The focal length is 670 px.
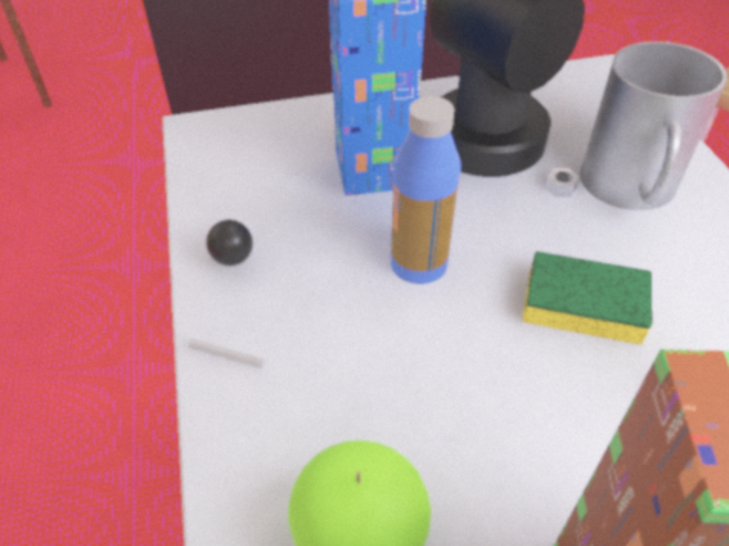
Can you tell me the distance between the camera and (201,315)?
0.54 m

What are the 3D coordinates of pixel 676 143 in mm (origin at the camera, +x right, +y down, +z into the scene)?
(241, -100, 535)

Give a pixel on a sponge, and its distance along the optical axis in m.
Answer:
(590, 297), 0.512 m

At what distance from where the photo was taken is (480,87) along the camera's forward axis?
0.61 m

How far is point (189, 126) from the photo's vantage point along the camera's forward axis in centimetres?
71.8

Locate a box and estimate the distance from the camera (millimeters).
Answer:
(706, 508), 218 millimeters

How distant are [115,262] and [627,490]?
155.3 centimetres

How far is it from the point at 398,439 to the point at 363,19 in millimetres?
312

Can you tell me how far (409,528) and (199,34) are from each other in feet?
2.40

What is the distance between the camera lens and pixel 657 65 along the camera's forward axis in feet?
2.00

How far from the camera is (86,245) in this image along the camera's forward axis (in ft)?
5.56

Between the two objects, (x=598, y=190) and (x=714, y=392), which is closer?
(x=714, y=392)

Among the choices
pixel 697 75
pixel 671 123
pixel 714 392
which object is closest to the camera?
pixel 714 392

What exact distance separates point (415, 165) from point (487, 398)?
173mm

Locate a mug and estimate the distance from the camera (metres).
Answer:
[650, 123], 0.557 metres

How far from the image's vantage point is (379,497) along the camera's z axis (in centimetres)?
34.9

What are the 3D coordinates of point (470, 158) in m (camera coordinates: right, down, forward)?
(0.099, -0.106, 0.638)

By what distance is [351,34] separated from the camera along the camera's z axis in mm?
523

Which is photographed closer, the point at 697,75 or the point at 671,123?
the point at 671,123

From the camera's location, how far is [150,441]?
1304 millimetres
